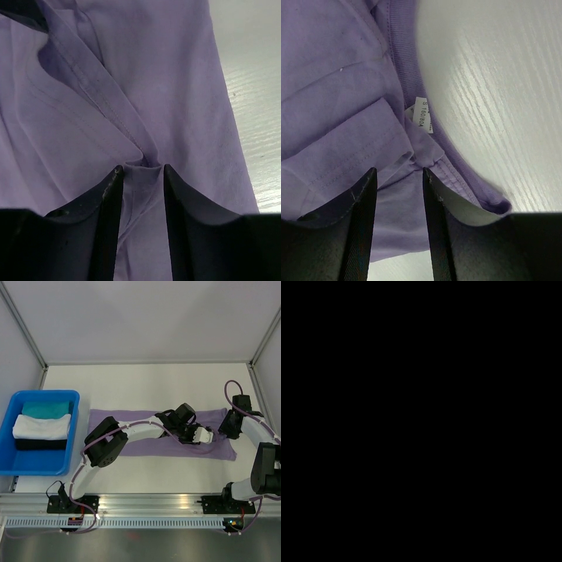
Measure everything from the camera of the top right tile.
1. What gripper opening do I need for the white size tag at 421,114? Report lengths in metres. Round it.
0.01 metres.
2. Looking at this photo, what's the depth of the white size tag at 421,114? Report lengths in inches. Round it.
6 inches.
